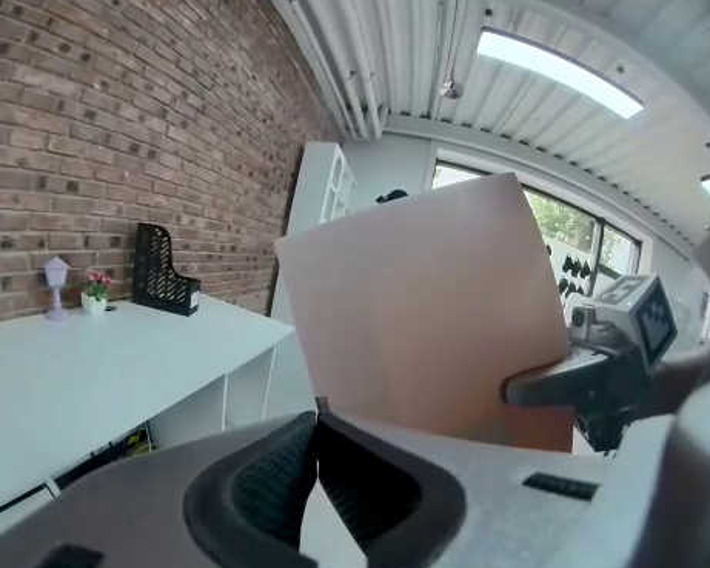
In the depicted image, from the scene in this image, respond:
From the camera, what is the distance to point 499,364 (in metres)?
0.182

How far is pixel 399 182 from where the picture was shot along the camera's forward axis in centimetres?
268.1

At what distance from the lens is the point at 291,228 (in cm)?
174.4

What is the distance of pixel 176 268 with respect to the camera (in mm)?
879

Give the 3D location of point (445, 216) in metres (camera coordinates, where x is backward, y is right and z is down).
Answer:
(-0.195, 0.078, -0.057)

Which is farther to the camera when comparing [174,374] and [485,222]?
[174,374]

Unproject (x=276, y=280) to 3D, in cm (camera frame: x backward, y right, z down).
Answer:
(-192.4, -67.3, -3.2)

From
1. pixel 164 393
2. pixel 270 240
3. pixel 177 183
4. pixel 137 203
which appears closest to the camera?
pixel 164 393

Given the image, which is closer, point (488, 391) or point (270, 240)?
point (488, 391)

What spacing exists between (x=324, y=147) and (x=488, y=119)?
6.458ft

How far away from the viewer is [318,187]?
169.2cm

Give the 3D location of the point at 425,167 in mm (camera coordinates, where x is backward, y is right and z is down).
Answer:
(-2635, 860, -1375)

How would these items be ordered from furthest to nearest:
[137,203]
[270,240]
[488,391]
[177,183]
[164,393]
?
[270,240], [177,183], [137,203], [164,393], [488,391]

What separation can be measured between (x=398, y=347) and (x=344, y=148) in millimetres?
3048

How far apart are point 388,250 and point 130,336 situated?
2.319ft

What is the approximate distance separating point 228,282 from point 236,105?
1011 mm

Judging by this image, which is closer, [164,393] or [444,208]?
[444,208]

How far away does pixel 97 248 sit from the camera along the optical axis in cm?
49.7

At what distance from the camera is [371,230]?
19.6cm

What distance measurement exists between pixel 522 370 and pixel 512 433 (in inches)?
2.30

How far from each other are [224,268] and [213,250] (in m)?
0.155

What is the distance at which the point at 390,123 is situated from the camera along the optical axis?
252.7cm

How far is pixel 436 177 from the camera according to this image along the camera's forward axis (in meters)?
2.844
